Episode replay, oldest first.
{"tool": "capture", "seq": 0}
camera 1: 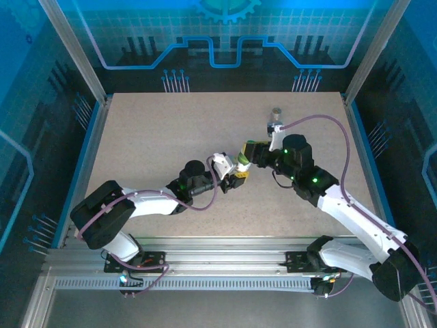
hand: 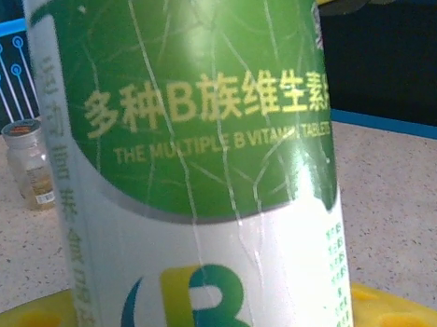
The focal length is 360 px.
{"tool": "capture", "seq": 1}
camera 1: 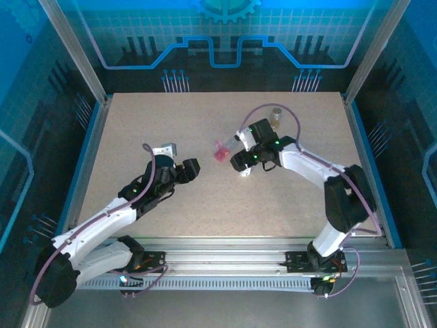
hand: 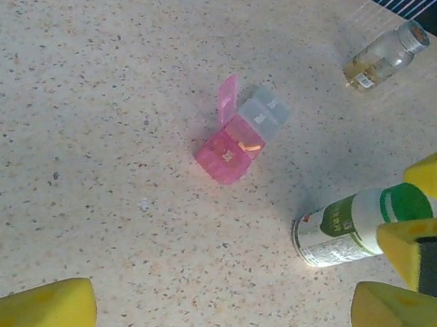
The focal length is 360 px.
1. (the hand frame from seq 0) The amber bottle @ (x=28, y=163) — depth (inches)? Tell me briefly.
Roughly 14.9 inches.
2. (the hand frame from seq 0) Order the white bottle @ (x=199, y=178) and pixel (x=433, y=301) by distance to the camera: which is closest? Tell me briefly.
The nearer one is the white bottle @ (x=199, y=178).
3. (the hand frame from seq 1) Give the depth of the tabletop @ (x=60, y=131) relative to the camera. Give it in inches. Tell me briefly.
I'd say 10.2 inches.
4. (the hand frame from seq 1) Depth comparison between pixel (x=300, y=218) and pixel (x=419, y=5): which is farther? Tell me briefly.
Pixel (x=419, y=5) sits farther back.
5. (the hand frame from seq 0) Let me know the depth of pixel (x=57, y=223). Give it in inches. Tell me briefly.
About 15.3 inches from the camera.
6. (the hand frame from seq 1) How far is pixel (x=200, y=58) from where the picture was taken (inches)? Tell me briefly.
About 14.2 inches from the camera.
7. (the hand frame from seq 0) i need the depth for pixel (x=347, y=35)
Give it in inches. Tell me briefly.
It's 22.2 inches away.
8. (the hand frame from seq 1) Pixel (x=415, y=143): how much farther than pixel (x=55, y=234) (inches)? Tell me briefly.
By about 11.4 inches.
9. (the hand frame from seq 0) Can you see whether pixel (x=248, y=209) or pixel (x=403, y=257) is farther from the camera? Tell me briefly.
It would be pixel (x=403, y=257).
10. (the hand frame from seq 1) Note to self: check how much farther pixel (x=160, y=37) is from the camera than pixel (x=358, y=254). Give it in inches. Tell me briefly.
Roughly 2.4 inches.
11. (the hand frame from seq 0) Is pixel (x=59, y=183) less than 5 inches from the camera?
yes
